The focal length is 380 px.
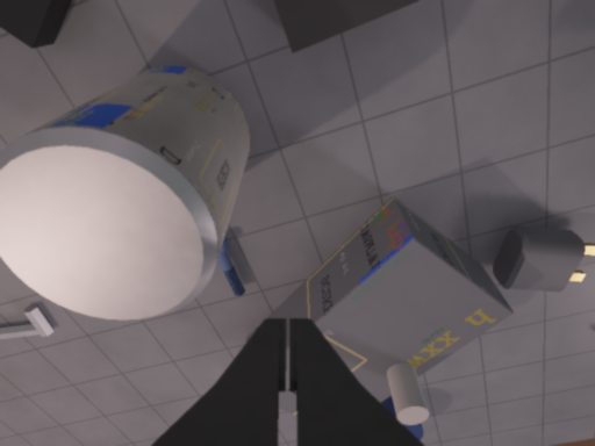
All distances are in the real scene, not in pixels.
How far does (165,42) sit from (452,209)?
7.52 inches

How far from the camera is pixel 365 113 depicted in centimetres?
20.7

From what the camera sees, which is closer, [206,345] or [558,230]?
[558,230]

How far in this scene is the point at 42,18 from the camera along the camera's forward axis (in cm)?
16.7

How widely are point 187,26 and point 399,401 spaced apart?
9.35 inches

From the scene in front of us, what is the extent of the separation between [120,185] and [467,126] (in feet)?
0.605

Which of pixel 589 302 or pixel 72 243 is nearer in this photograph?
pixel 72 243

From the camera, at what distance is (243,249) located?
0.255 metres

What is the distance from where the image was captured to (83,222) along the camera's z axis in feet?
0.377

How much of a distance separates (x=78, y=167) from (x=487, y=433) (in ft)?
1.411

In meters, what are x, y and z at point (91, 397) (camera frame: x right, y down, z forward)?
(-0.187, 0.158, 0.341)

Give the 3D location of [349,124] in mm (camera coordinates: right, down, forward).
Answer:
(29, -55, 211)

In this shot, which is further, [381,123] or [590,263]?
[590,263]

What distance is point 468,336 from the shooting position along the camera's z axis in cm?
23.2

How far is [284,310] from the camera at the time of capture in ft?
0.886

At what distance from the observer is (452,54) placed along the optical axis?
0.630 feet

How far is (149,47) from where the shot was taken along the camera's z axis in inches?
7.47
